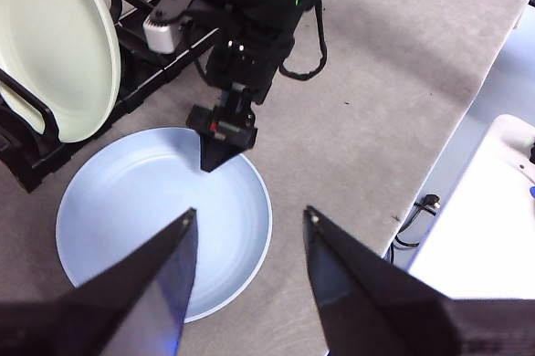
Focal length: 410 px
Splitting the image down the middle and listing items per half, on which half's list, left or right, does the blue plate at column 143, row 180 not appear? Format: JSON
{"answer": "right"}

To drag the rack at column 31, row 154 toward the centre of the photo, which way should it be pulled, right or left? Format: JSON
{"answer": "right"}

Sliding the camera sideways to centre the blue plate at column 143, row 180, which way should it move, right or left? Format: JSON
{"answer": "left"}

